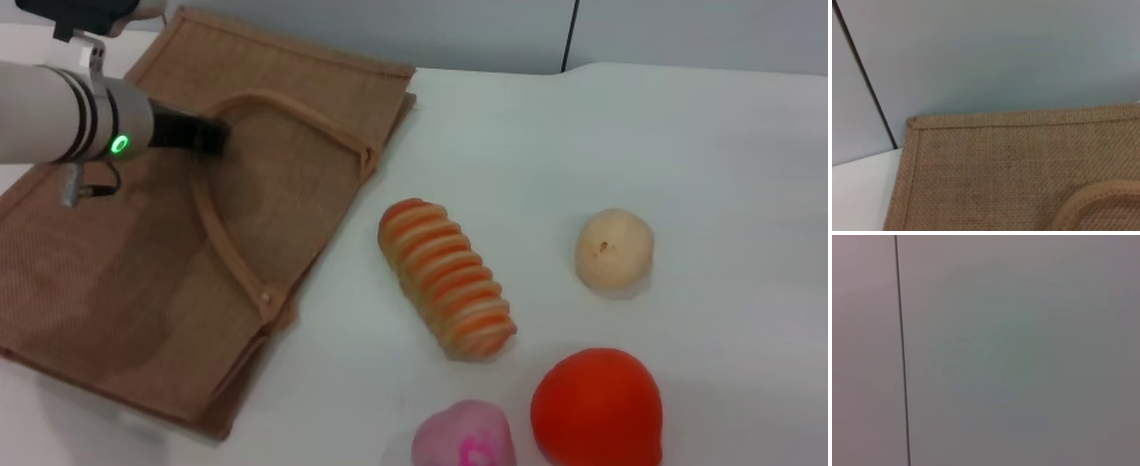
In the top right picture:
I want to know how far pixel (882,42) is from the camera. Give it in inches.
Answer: It's about 6.8in away.
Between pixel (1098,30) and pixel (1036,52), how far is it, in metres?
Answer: I'd say 0.041m.
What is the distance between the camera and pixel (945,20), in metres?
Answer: The camera is 0.171m from pixel (945,20).
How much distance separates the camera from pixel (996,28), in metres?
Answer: About 0.181m.
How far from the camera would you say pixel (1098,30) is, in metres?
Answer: 0.196m.
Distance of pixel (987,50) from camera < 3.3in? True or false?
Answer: false
